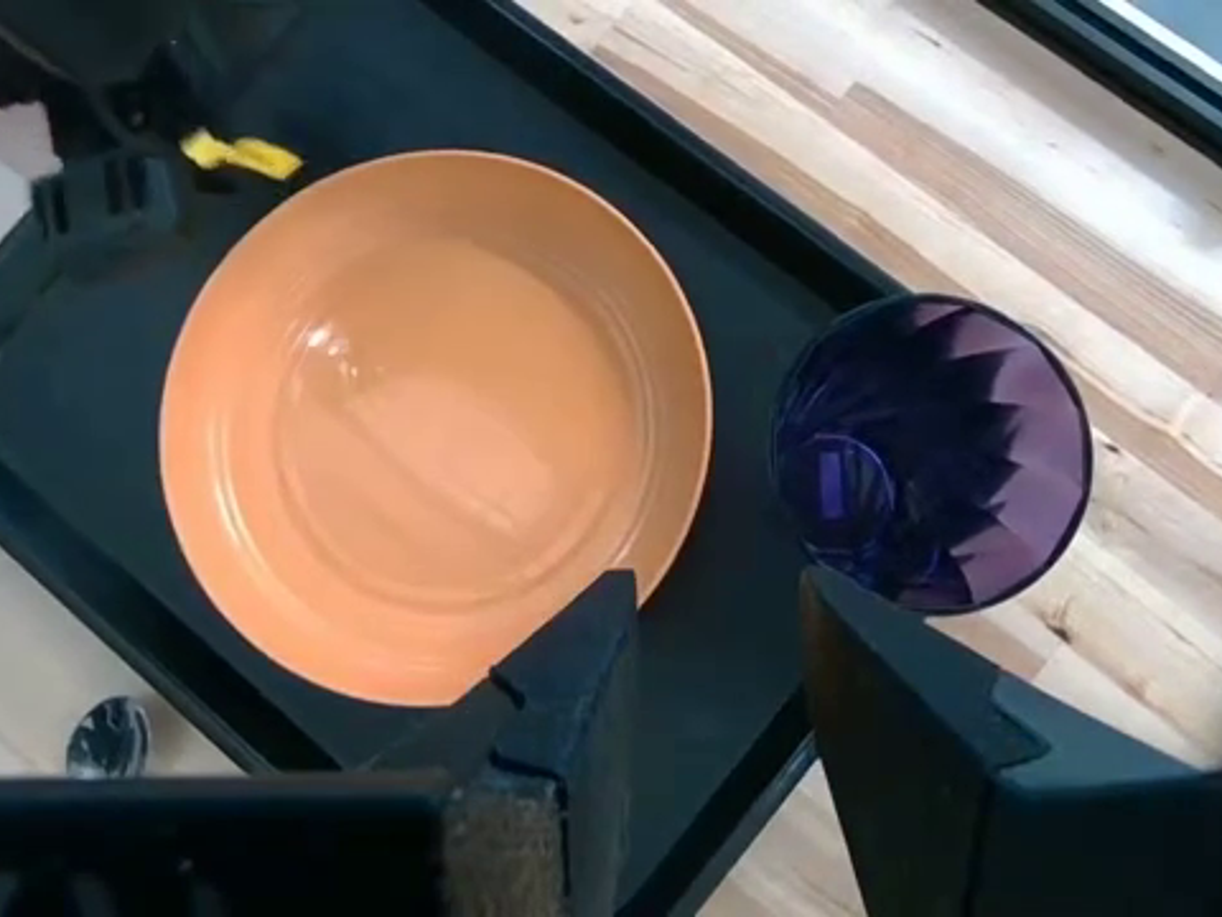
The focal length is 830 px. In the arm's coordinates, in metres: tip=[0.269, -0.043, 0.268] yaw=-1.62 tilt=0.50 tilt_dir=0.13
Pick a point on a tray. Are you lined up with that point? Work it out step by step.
Tray: pixel (388, 77)
Where the gripper would land: (731, 582)
Offset right in the picture ≈ -0.173 m
Offset up in the picture ≈ 0.258 m
Picture right, in the arm's axes = (cos(yaw), sin(yaw)) = (cos(-1.62), sin(-1.62)) = (-0.049, -0.999)
Picture up, in the arm's axes = (-sin(yaw), cos(yaw)) = (0.999, -0.049)
Move = offset right × picture right + offset up × picture up = -0.173 × (-0.049, -0.999) + 0.258 × (0.999, -0.049) = (0.266, 0.160) m
Goal = tip + move = (0.269, -0.043) + (0.266, 0.160) = (0.535, 0.117) m
Distance to move = √(0.266² + 0.160²) = 0.310 m
Lined up (within 0.02 m)? 0.310 ≥ 0.02, so no
